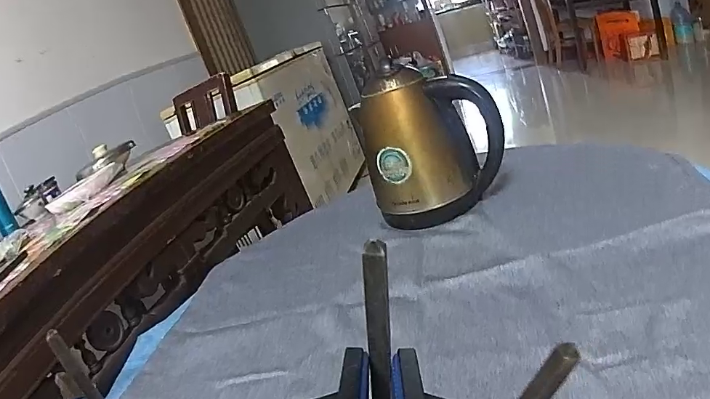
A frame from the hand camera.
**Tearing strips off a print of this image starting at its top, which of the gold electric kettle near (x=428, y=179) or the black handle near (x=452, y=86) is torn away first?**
the black handle

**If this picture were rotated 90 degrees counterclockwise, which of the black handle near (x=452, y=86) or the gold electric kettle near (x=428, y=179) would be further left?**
the black handle

